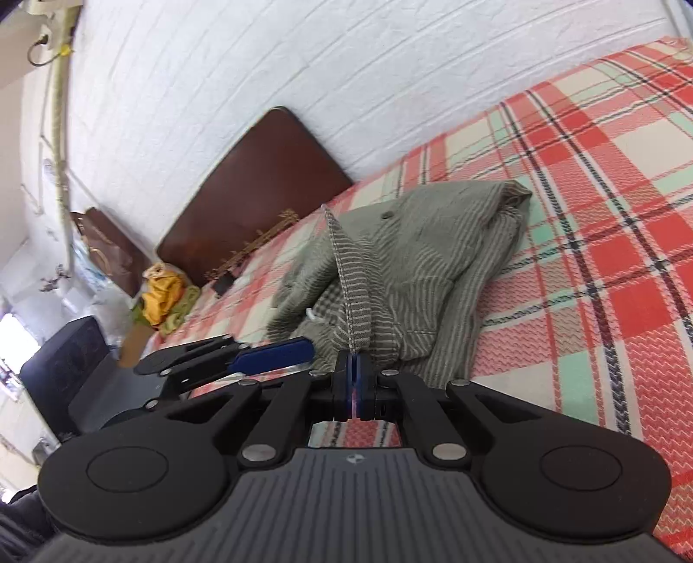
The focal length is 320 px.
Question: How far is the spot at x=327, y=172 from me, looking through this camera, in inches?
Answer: Roughly 25.4 in from the viewpoint.

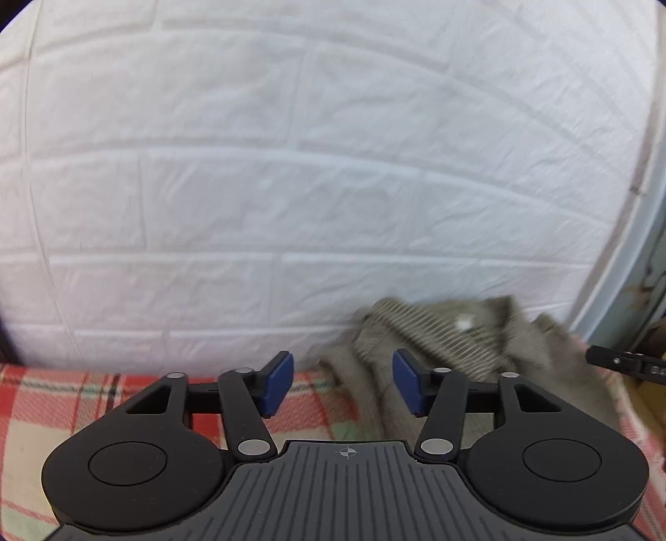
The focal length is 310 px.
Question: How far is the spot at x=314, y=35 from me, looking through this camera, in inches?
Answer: Roughly 4.8 in from the viewpoint.

